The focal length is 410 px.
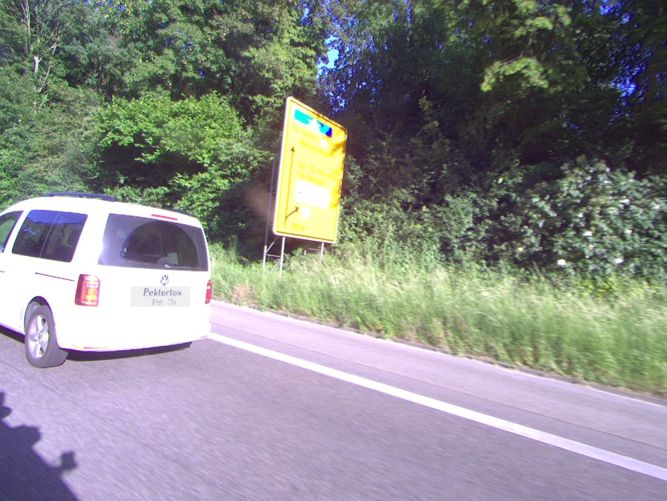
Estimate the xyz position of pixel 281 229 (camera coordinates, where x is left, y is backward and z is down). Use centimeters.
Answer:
(156, -1271, -60)

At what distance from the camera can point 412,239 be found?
13.2m

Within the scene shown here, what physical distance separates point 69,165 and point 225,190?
11.8m

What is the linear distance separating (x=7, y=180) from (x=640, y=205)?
35588 mm

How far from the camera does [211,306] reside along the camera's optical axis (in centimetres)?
442

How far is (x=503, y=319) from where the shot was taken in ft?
23.4

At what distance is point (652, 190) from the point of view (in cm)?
1005

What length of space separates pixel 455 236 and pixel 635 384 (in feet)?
22.5

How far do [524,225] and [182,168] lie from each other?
15588mm

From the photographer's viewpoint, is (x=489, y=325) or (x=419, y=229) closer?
(x=489, y=325)

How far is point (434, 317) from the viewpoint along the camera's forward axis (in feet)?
26.4

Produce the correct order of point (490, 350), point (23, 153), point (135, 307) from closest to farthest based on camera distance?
point (135, 307)
point (490, 350)
point (23, 153)

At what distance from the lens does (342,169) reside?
49.3ft

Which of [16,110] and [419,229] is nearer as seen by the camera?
[419,229]

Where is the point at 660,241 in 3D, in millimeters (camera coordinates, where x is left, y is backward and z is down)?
(-8263, -9850, -215)

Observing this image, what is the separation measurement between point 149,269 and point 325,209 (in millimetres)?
10685

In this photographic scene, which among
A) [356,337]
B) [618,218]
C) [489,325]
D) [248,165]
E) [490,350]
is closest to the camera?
[490,350]

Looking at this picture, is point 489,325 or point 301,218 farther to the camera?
point 301,218

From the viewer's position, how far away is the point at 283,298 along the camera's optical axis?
10406 millimetres

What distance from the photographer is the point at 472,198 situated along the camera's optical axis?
12603 mm

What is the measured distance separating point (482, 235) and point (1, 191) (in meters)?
32.7

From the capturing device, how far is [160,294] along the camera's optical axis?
3873mm

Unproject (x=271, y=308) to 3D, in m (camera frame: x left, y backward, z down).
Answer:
(1.53, -10.37, 1.39)
